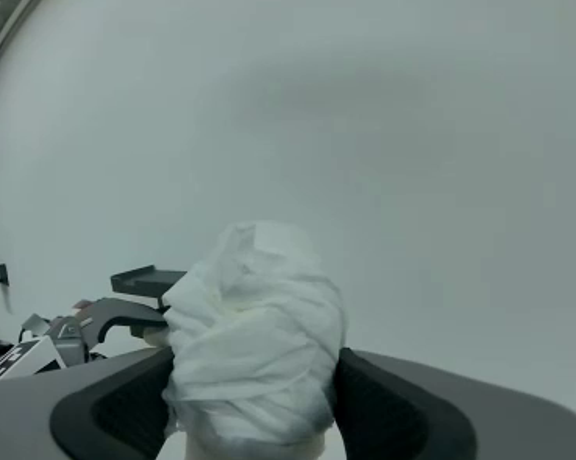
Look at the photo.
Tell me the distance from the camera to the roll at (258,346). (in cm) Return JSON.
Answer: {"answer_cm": 8.4}
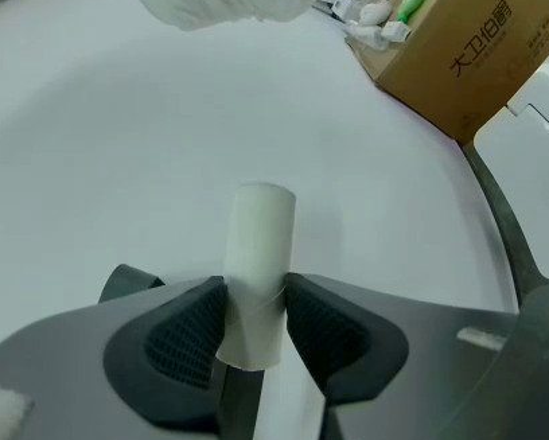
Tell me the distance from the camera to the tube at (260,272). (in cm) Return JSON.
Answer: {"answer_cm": 11.3}
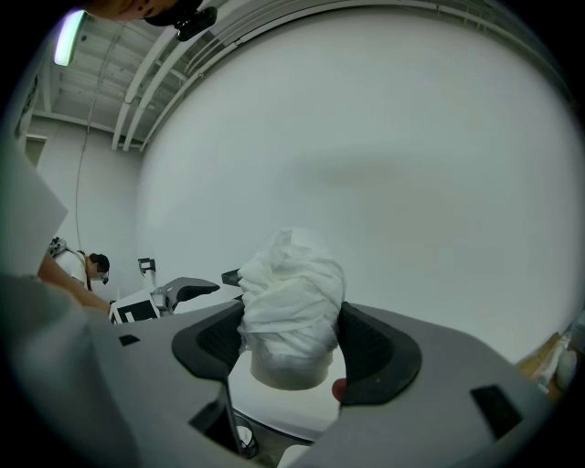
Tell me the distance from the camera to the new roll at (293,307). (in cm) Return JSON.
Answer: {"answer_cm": 8.4}
